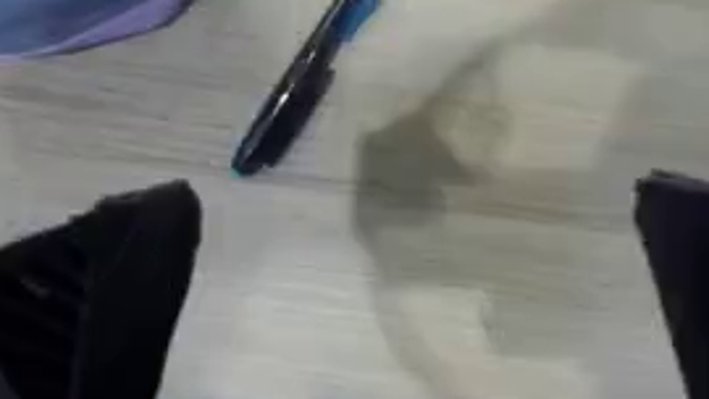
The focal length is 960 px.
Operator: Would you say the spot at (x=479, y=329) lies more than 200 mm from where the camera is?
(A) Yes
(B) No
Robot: (A)
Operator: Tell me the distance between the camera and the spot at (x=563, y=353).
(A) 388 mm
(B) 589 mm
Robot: (A)
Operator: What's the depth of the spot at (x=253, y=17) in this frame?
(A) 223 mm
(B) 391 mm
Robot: (B)
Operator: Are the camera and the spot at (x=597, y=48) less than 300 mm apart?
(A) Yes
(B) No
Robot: (B)
